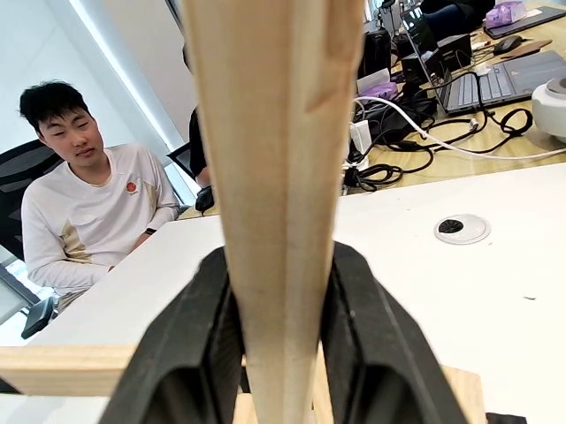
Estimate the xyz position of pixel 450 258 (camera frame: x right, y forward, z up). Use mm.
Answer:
(187, 301, -34)

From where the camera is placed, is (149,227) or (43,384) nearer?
(43,384)

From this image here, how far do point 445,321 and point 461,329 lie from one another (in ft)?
0.046

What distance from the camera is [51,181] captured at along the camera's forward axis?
0.910 m

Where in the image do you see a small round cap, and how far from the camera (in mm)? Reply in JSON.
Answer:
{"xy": [462, 229], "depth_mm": 327}

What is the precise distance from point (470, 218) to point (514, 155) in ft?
0.576

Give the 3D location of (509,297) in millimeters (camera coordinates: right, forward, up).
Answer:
(204, 241, -62)

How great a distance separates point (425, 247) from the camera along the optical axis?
327mm

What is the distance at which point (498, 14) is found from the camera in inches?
43.68

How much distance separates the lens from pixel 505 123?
46.5 centimetres

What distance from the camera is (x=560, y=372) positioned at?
0.603 feet

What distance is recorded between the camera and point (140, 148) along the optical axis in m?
1.050

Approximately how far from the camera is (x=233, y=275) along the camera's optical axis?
0.064m

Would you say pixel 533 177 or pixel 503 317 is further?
pixel 533 177

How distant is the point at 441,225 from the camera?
345 mm

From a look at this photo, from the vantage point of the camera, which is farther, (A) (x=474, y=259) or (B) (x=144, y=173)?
(B) (x=144, y=173)

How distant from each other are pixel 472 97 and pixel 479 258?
1.702 feet
